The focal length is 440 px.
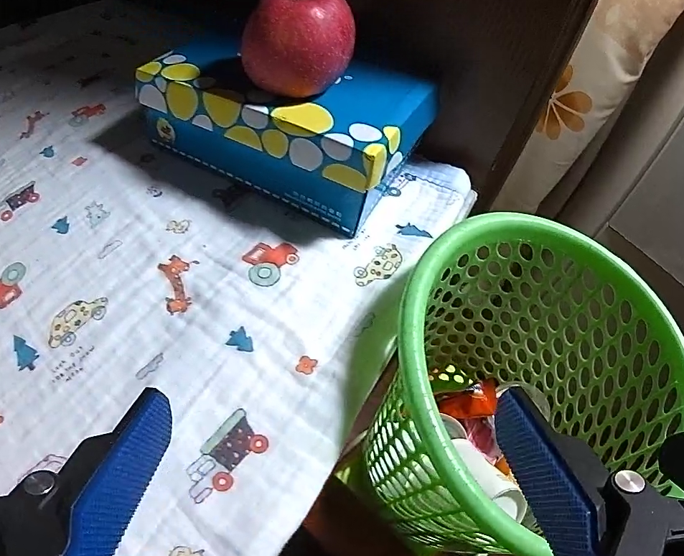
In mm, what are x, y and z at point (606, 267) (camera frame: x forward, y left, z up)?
(332, -228, 8)

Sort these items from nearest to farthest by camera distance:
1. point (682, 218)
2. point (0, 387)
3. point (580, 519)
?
point (580, 519) → point (0, 387) → point (682, 218)

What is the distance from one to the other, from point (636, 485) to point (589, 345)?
0.354m

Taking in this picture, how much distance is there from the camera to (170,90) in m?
0.313

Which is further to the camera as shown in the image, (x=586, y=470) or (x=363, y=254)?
(x=363, y=254)

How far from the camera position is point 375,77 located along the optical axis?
351 millimetres

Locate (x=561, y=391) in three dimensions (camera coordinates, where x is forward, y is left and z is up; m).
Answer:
(0.411, -0.230, -0.119)

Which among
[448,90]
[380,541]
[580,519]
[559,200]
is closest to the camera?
[580,519]

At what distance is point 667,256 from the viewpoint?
56.1 centimetres

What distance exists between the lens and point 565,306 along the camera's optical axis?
37.4 centimetres

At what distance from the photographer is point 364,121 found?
30.1 centimetres

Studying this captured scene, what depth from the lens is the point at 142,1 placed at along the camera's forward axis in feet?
1.998

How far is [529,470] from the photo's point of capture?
9.1cm

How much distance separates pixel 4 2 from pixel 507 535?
0.896 meters

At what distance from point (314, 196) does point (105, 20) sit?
553 mm

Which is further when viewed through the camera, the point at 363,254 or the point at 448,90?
the point at 448,90

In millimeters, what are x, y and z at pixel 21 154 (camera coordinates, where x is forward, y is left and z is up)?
(342, 317, 123)

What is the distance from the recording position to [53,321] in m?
0.254

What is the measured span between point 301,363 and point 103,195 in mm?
224

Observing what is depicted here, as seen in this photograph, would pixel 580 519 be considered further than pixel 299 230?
No

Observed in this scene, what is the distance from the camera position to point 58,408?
0.221 metres

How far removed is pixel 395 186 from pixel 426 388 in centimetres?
22.9

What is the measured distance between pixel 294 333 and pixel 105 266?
149 mm
